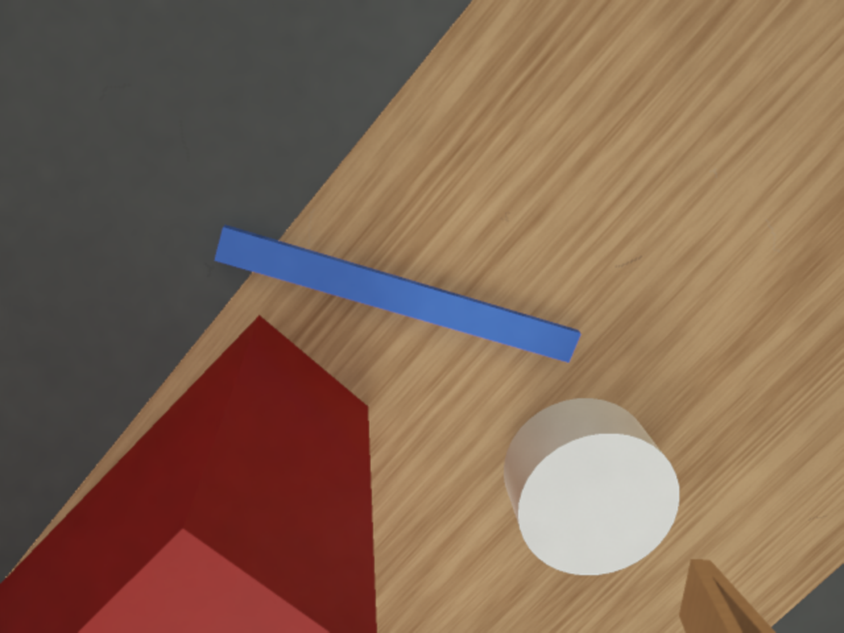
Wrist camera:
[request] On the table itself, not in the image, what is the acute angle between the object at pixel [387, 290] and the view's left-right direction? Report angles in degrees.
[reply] 19 degrees
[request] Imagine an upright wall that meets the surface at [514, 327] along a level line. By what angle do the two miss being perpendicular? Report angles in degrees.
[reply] 0 degrees
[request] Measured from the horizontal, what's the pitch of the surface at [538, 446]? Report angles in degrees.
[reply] 90 degrees
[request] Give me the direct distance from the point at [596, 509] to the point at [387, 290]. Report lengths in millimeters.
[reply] 93 millimetres
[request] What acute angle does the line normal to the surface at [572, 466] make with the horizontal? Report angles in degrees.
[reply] 90 degrees
